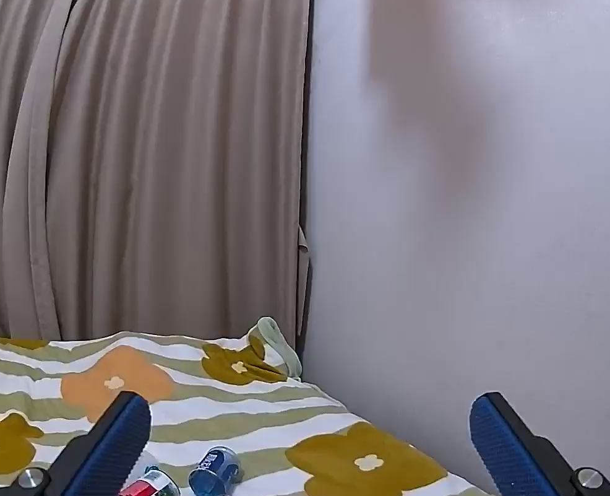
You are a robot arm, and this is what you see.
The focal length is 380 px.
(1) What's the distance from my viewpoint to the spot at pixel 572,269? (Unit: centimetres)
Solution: Approx. 50.8 centimetres
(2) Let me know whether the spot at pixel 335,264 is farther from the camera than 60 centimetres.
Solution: Yes
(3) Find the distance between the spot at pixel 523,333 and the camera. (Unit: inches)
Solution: Approx. 23.1 inches
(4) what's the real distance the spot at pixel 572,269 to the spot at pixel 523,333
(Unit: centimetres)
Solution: Approx. 15.1 centimetres
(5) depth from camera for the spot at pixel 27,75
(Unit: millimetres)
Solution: Approx. 921 millimetres
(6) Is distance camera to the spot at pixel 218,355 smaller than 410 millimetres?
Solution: No
